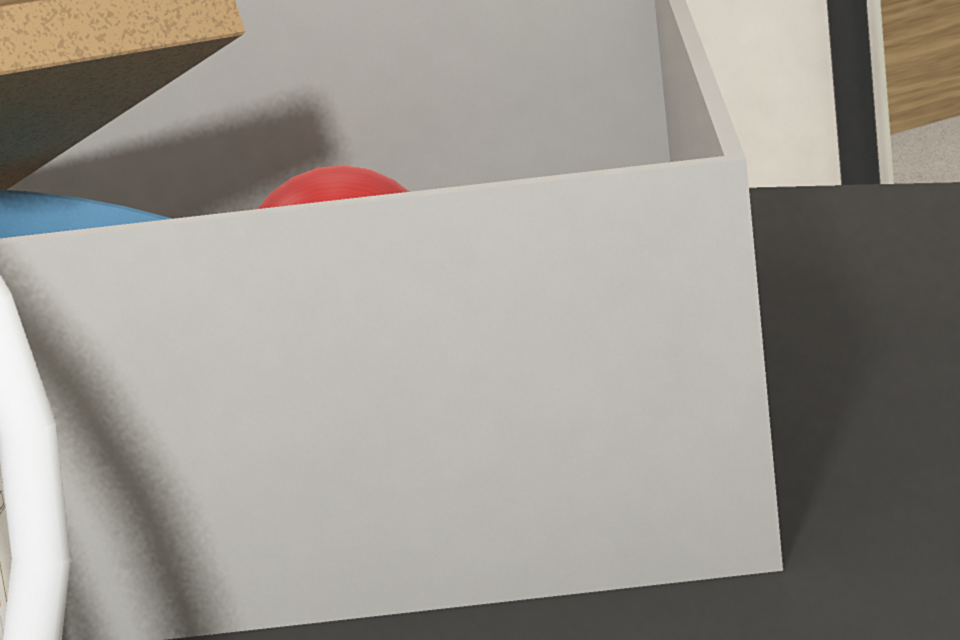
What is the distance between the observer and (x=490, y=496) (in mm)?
864

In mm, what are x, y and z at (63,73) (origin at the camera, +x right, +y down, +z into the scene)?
(-124, -73, 929)

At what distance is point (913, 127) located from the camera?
4749mm

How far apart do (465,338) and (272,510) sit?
0.073 meters

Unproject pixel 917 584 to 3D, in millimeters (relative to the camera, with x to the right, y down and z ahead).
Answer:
(120, 72, 854)

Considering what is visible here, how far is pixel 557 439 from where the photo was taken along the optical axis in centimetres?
85.9

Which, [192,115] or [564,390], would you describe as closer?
[564,390]

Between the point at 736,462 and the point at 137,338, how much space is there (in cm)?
16.8

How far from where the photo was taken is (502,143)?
113.7 centimetres

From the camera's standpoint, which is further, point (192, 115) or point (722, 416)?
point (192, 115)

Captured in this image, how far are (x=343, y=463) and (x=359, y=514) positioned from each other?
0.016 metres

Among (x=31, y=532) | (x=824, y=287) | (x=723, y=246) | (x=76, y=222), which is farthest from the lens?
(x=824, y=287)

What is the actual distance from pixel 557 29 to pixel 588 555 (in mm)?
306

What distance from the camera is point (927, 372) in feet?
3.322

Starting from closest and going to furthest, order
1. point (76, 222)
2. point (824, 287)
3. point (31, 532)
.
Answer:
point (31, 532)
point (76, 222)
point (824, 287)

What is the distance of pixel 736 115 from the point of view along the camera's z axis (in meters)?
2.205

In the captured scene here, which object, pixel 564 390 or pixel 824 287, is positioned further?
pixel 824 287

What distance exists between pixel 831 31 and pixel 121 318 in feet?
4.503

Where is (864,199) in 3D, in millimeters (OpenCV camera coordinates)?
(148, -47, 1204)

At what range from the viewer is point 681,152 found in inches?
41.58

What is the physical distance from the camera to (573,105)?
113.3 cm

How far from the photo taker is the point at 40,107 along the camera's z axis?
965 mm

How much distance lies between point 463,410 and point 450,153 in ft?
0.967
